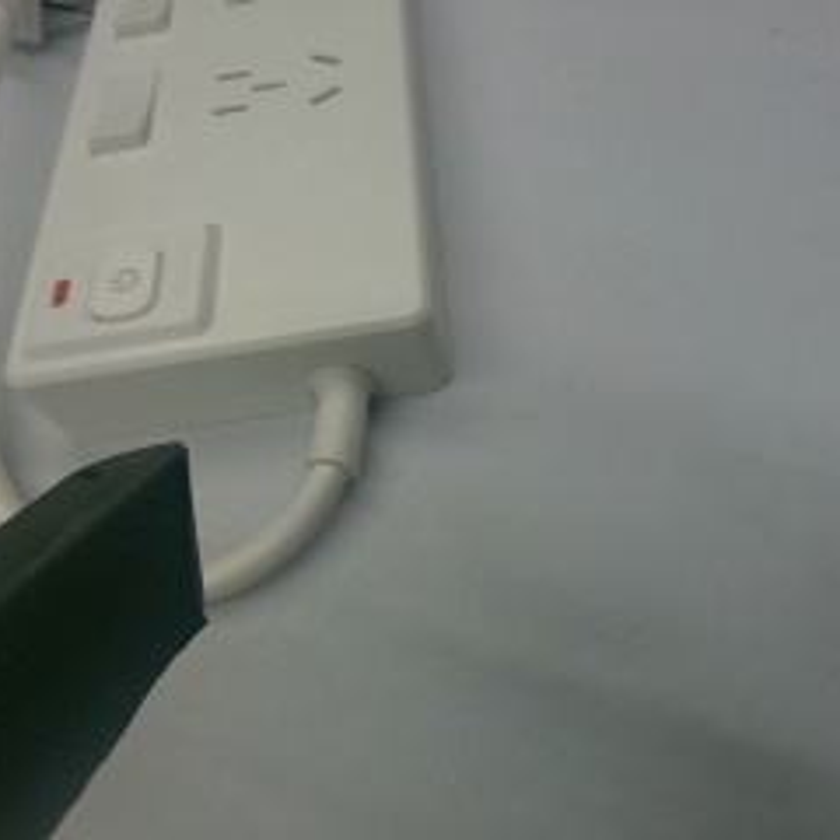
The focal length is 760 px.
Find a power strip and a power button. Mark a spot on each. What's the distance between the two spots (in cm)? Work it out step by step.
Power strip: at (232, 274), depth ≈ 15.6 cm
Power button: at (127, 271), depth ≈ 15.6 cm
Difference across the image ≈ 2.2 cm
Depth difference = 15.6 − 15.6 = 0.0 cm
Straight-line distance = √(difference across the image² + depth difference²) = √(2.2² + 0.0²) = 2.2 cm
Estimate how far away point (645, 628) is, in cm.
13.8
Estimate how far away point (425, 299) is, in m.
0.151
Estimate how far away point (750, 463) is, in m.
0.152
